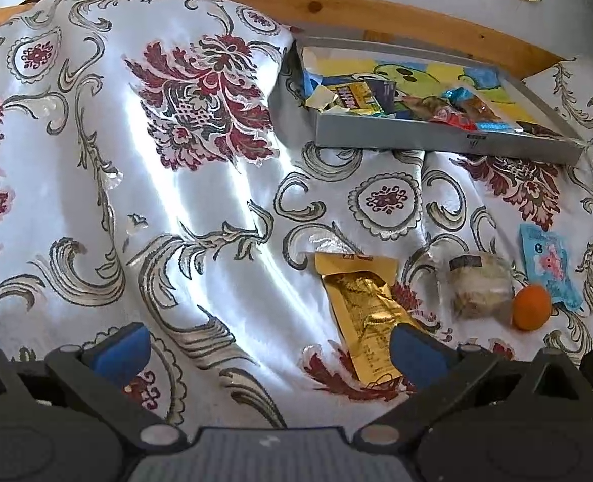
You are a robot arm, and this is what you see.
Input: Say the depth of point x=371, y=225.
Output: 0.288 m
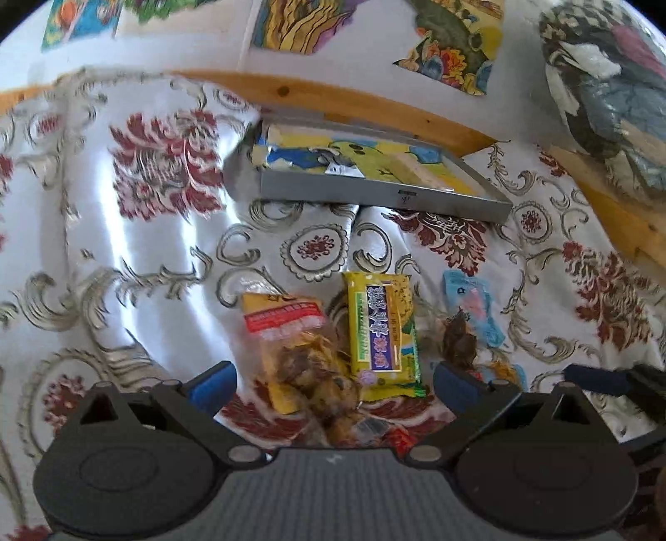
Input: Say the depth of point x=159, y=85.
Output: 0.295 m
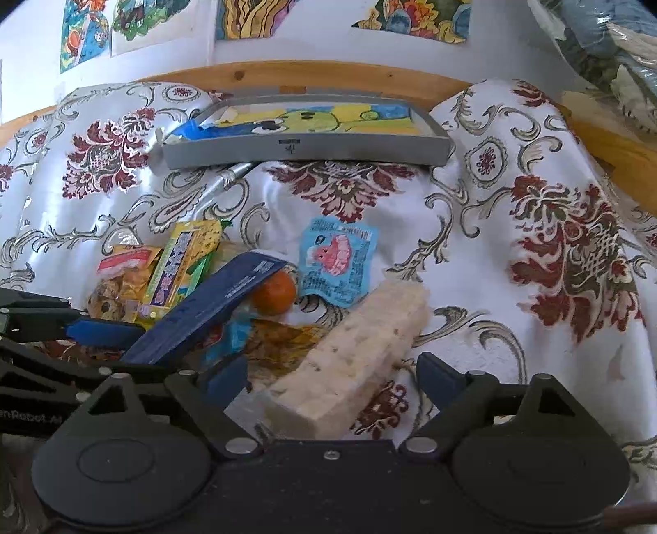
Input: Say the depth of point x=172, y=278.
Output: 0.219 m
